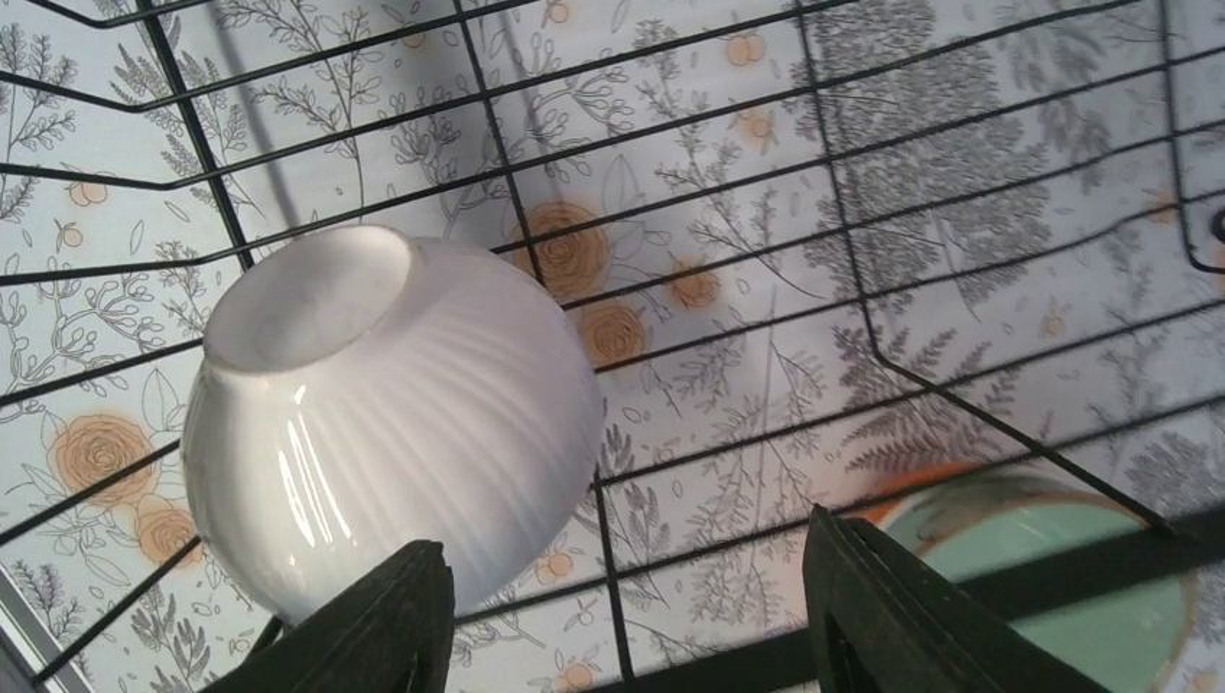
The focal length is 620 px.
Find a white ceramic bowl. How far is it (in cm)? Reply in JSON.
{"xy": [397, 404], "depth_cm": 13.6}
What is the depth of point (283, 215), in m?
0.24
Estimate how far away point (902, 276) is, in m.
0.26
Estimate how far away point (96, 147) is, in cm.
22.9
